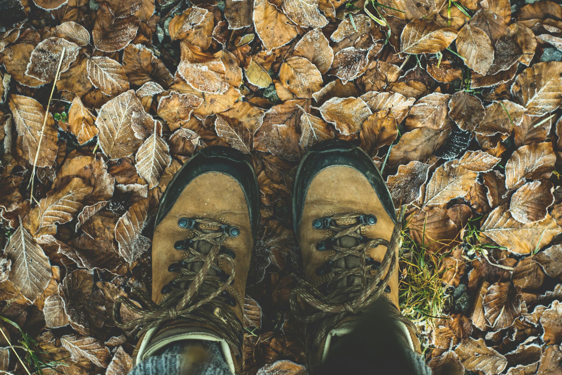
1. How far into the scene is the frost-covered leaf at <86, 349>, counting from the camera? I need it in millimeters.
471mm
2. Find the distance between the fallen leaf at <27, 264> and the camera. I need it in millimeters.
463mm
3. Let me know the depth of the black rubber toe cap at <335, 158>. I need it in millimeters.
465mm
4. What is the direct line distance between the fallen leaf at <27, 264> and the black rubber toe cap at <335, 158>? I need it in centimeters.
37.9cm
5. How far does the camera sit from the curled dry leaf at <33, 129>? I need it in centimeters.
46.0cm
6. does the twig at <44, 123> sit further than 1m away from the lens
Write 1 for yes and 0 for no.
0
